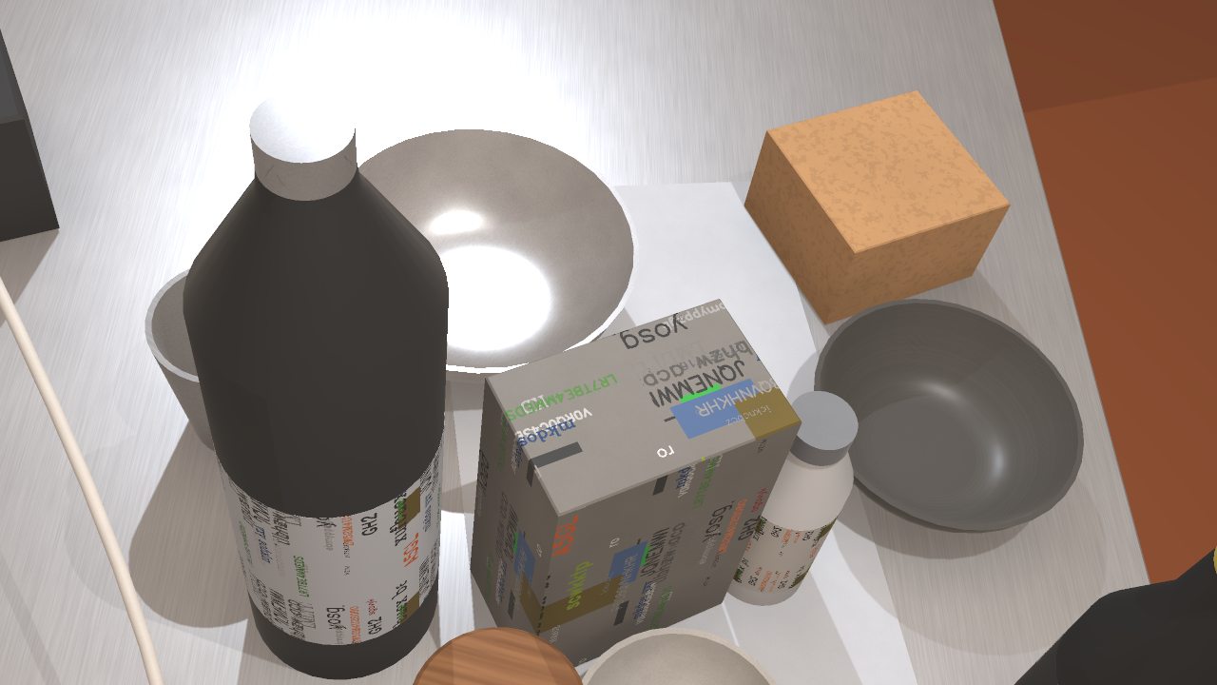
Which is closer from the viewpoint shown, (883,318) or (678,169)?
(883,318)

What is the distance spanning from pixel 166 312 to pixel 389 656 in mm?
195

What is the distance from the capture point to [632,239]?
710 millimetres

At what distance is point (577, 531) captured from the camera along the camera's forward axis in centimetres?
49.4

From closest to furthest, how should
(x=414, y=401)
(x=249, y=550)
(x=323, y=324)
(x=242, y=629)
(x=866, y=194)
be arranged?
(x=323, y=324)
(x=414, y=401)
(x=249, y=550)
(x=242, y=629)
(x=866, y=194)

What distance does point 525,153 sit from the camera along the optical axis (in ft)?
2.468

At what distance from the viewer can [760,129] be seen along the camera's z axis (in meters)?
0.851

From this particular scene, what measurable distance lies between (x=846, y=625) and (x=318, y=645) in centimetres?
25.7

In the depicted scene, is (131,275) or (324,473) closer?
(324,473)

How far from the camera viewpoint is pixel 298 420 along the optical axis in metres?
0.425

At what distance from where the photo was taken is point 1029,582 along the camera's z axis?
676 millimetres

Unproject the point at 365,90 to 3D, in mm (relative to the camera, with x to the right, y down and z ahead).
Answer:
(-154, -160, 828)

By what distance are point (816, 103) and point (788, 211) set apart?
0.475 ft

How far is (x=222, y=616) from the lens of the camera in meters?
0.612

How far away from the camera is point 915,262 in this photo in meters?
0.747

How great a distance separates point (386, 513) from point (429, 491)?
0.085ft

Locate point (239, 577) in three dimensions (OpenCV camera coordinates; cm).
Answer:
(-17.7, 11.3, 62.5)
